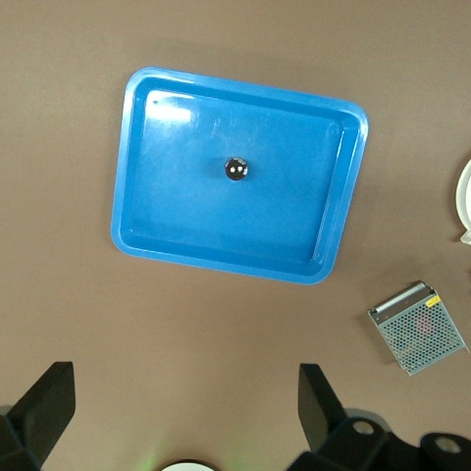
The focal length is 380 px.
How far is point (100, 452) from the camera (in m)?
0.70
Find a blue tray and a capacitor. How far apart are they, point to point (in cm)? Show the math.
Blue tray: at (155, 235), depth ≈ 58.7 cm
Capacitor: at (236, 168), depth ≈ 50.6 cm
Offset in the image plane ≈ 14.9 cm
Depth offset = 58.7 − 50.6 = 8.1 cm
Total distance = √(offset in the image plane² + depth offset²) = √(14.9² + 8.1²) = 17.0 cm
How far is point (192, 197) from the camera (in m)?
0.57
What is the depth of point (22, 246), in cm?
59.5
